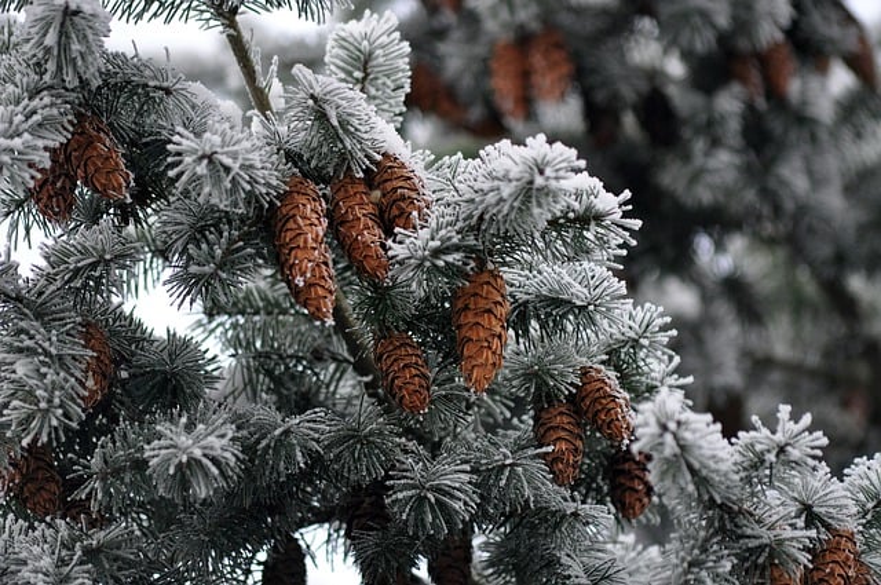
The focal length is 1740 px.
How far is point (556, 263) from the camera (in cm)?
97.1
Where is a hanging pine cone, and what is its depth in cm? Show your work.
Location: (306, 248)
Opposite edges: (293, 176), (318, 320)
Size in pixels = √((318 − 293)² + (320 − 176)²) = 146 px
Actual size ≈ 7.6 cm
Distance from the camera = focal length × actual size ÷ size in pixels = 1740 × 7.6 ÷ 146 = 90.6 cm
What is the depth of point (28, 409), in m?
0.886
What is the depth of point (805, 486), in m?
0.943
